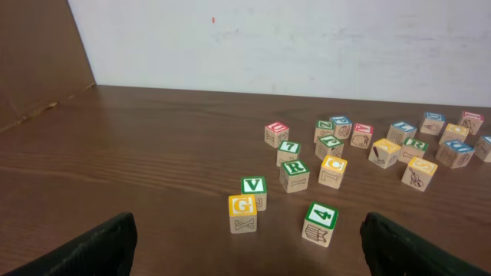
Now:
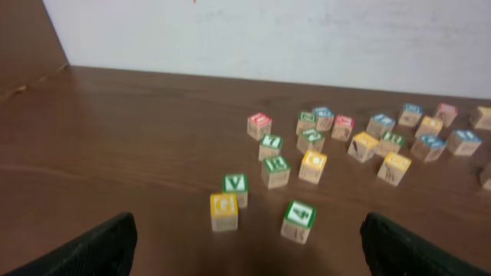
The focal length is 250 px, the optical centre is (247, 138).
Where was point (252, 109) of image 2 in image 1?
[268, 120]
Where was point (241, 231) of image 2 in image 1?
[260, 233]
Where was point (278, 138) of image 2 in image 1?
[296, 144]
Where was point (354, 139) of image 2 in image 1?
[375, 145]
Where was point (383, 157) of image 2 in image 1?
[406, 163]
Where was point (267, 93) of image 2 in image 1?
[283, 105]
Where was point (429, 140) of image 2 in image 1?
[455, 145]
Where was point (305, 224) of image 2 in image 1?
[328, 224]
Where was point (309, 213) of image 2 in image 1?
[331, 214]
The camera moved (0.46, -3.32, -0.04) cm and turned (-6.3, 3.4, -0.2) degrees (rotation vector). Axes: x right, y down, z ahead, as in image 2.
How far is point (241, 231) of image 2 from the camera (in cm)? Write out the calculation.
Same point in image 1: (260, 233)
Lens distortion: small
Without the rotation = (260, 233) rotated by (6.3, -3.4, 0.2) degrees = (245, 203)
Parallax in y = 203 - 231 = -28 px
Pixels from centre = 203 - 138 = 65 px
Depth = (focal length × move down - pixels from centre × move ahead) / parallax = (250 × (-3.32) - 65 × (-0.04)) / (-28) = (-830 - (-2.6)) / (-28) = -827.4 / (-28) = 29.6 cm
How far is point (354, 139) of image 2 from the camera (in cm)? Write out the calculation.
Same point in image 1: (375, 145)
Lens distortion: small
Without the rotation = (375, 145) rotated by (6.3, -3.4, 0.2) degrees = (357, 118)
Parallax in y = 118 - 139 = -21 px
Pixels from centre = 118 - 138 = -20 px
Depth = (focal length × move down - pixels from centre × move ahead) / parallax = (250 × (-3.32) - (-20) × (-0.04)) / (-21) = (-830 - 0.8) / (-21) = -830.8 / (-21) = 39.6 cm
